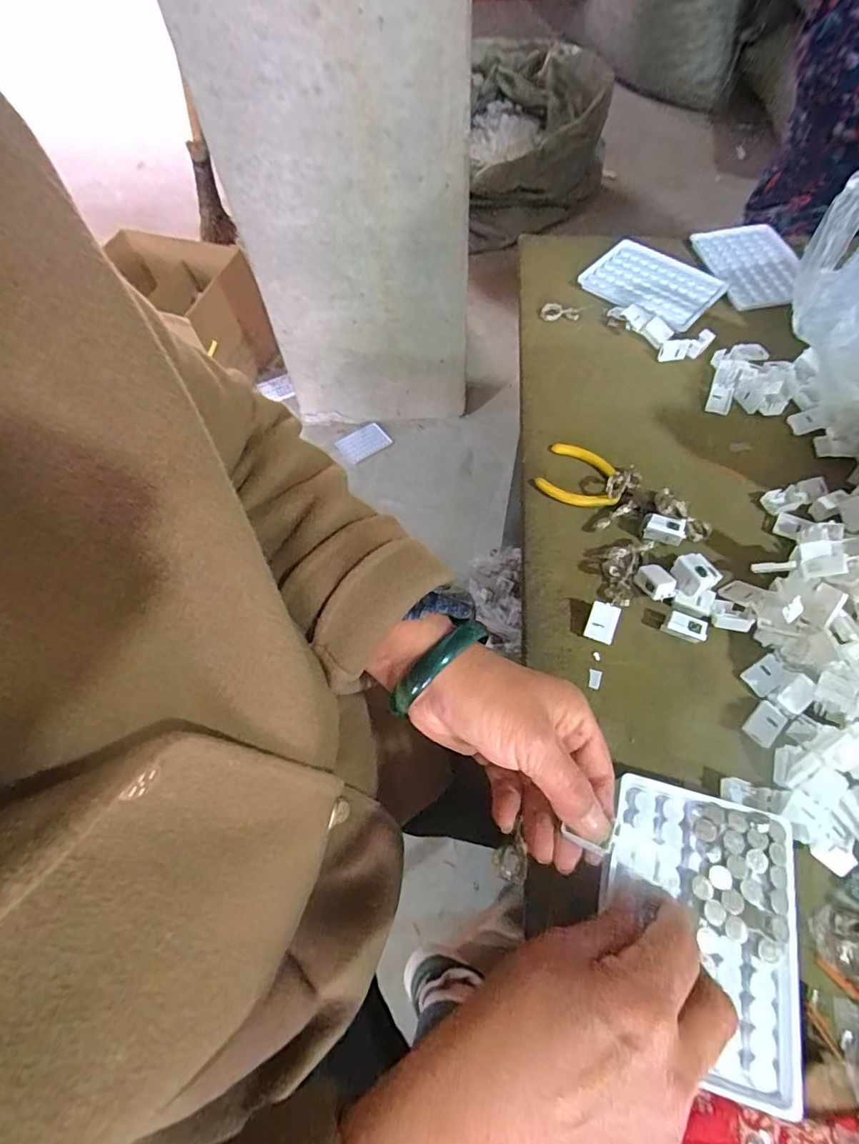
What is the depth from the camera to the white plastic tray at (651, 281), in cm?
54.4
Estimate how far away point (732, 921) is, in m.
0.26
